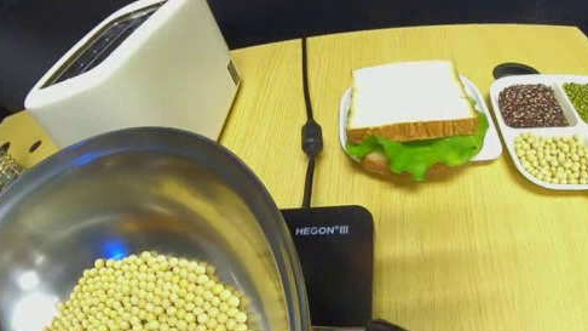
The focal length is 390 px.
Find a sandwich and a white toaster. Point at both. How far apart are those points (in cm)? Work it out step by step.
Sandwich: at (415, 119), depth ≈ 29.2 cm
White toaster: at (145, 74), depth ≈ 27.4 cm
Gap across the image ≈ 22.1 cm
Depth gap = 29.2 − 27.4 = 1.8 cm
Straight-line distance = √(gap across the image² + depth gap²) = √(22.1² + 1.8²) = 22.2 cm
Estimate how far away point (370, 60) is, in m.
0.46
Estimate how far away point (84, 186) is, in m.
0.20
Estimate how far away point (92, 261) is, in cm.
22.4
